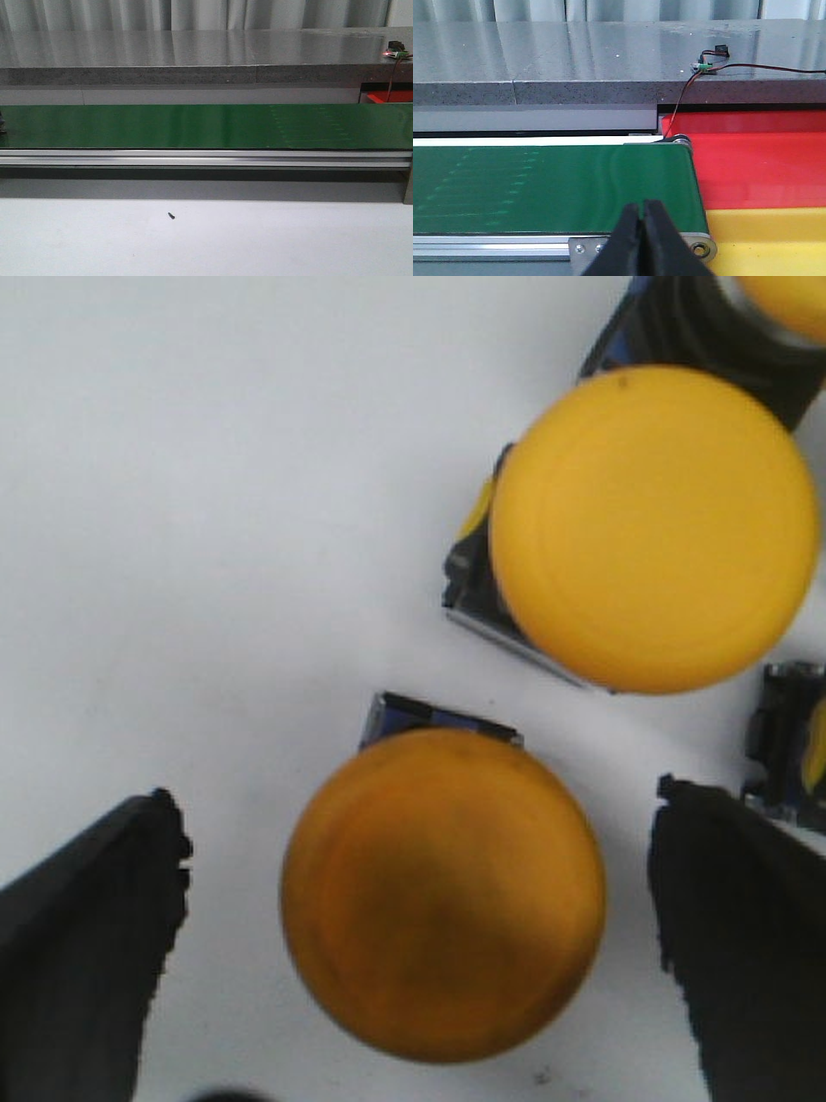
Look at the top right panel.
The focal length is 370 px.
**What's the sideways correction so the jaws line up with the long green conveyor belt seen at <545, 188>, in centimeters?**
left by 9.3

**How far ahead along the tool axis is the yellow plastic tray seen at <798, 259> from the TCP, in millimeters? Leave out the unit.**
187

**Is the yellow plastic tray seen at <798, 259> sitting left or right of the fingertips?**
right

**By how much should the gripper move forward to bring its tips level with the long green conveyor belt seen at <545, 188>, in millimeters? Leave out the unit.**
207

